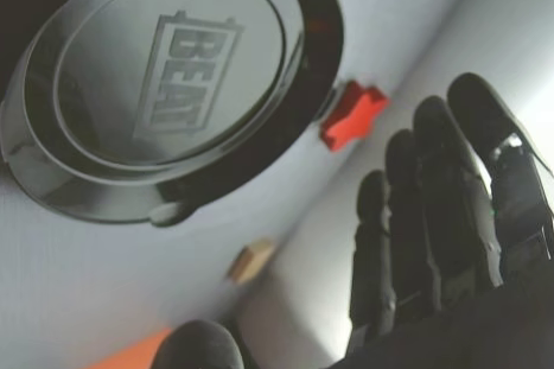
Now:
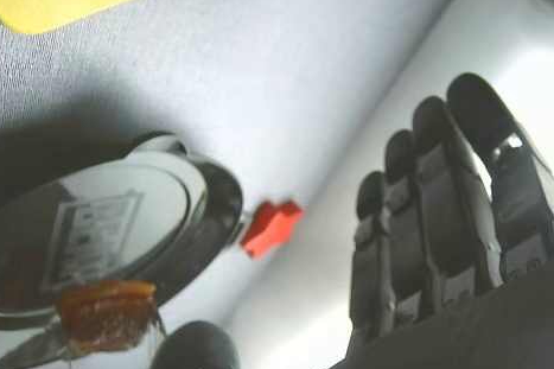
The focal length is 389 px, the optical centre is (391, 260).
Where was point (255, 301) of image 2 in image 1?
[324, 212]
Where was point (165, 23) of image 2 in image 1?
out of view
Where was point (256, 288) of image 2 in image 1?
[326, 198]
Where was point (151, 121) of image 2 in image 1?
out of view
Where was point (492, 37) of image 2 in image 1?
out of view
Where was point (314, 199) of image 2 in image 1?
[398, 90]
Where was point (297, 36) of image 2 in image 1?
out of view
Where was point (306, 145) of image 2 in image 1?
[403, 8]
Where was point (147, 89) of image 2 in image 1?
out of view
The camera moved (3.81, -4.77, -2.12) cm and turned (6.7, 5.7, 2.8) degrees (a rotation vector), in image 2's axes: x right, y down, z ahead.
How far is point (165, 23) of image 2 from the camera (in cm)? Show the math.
Match in image 1: out of view, so can't triangulate
Estimated depth ≈ 14.8 cm
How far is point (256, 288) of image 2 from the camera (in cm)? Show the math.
Match in image 1: (326, 198)
Lens distortion: small
With the camera's turn undone = (326, 198) rotated by (-6.7, -5.7, -2.8) degrees = (284, 247)
Parallax in y = 247 − 288 = -41 px
Pixels from centre = 247 − 260 = -13 px
Depth = (focal length × move down − pixels from centre × move ahead) ÷ parallax = (389 × (-4.77) − (-13) × (-2.12)) ÷ (-41) = (-1855.53 − 27.56) ÷ (-41) = -1883.09 ÷ (-41) = 45.9 cm
